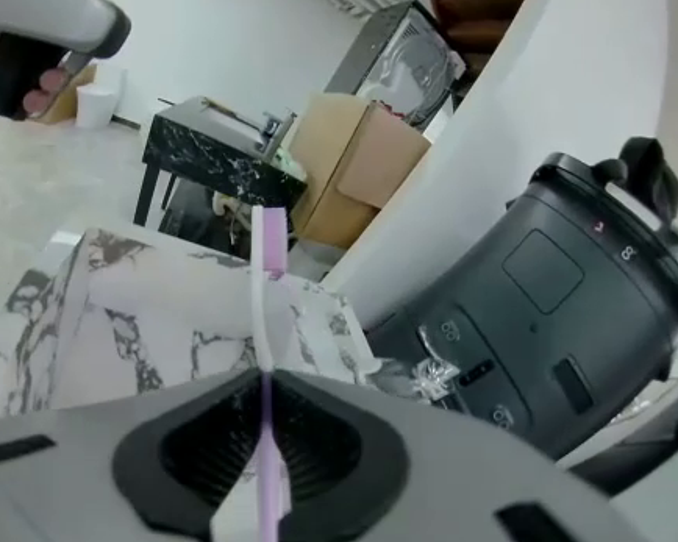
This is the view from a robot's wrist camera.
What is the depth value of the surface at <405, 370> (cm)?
Maybe 23.2 centimeters.
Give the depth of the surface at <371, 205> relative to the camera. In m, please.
Approximately 0.764 meters.
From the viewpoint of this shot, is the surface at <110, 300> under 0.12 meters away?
no
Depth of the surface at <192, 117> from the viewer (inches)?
Approximately 22.1 inches.
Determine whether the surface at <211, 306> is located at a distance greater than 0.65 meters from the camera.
no
